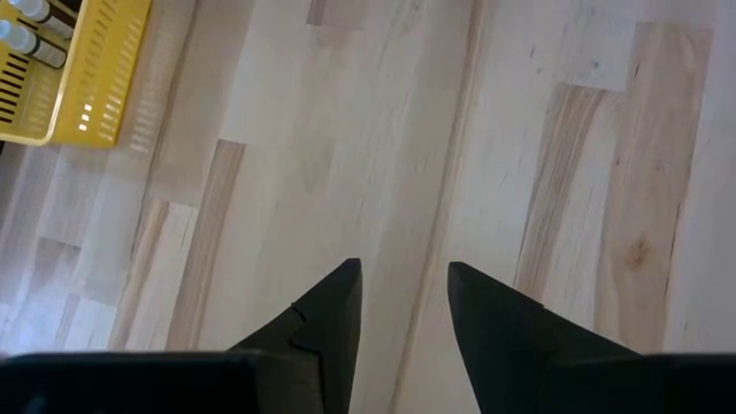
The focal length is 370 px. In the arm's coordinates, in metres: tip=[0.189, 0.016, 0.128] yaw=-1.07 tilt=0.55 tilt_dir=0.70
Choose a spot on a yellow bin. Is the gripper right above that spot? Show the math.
Yellow bin: at (62, 104)
Spot straight below the gripper: (413, 279)
Offset right in the picture ≈ -0.213 m
Offset up in the picture ≈ 0.106 m
Picture right, in the arm's axes = (cos(yaw), sin(yaw)) = (cos(-1.07), sin(-1.07)) = (0.480, -0.877)
Picture up, in the arm's axes = (-sin(yaw), cos(yaw)) = (0.877, 0.480)
Move = offset right × picture right + offset up × picture up = -0.213 × (0.480, -0.877) + 0.106 × (0.877, 0.480) = (-0.009, 0.238) m
Target = tip + move = (0.189, 0.016) + (-0.009, 0.238) = (0.180, 0.254) m
Length of the move = √((-0.009)² + 0.238²) = 0.238 m
Lined up (within 0.02 m)? 0.238 ≥ 0.02, so no
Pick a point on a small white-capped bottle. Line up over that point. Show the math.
Small white-capped bottle: at (21, 39)
Spot straight below the gripper: (413, 279)
Offset right in the picture ≈ -0.275 m
Offset up in the picture ≈ 0.169 m
Picture right, in the arm's axes = (cos(yaw), sin(yaw)) = (cos(-1.07), sin(-1.07)) = (0.480, -0.877)
Picture up, in the arm's axes = (-sin(yaw), cos(yaw)) = (0.877, 0.480)
Move = offset right × picture right + offset up × picture up = -0.275 × (0.480, -0.877) + 0.169 × (0.877, 0.480) = (0.016, 0.322) m
Target = tip + move = (0.189, 0.016) + (0.016, 0.322) = (0.205, 0.338) m
Length of the move = √(0.016² + 0.322²) = 0.322 m
Lined up to begin with (within 0.02 m)? 0.322 ≥ 0.02, so no
